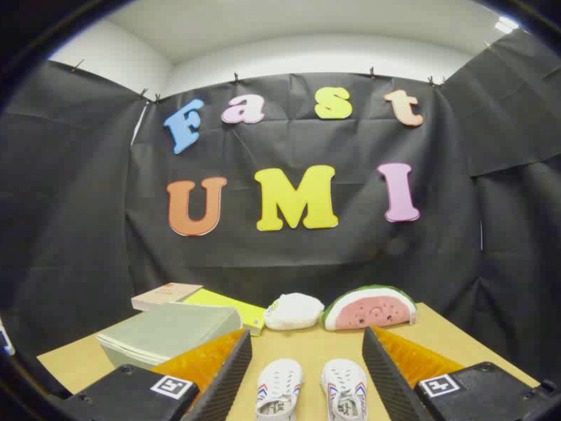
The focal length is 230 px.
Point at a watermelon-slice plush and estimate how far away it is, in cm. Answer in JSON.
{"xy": [371, 307], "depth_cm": 59.7}
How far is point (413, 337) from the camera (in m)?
0.509
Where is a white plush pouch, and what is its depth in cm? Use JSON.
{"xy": [293, 312], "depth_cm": 61.4}
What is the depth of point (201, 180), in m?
0.927
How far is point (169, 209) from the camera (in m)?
0.933
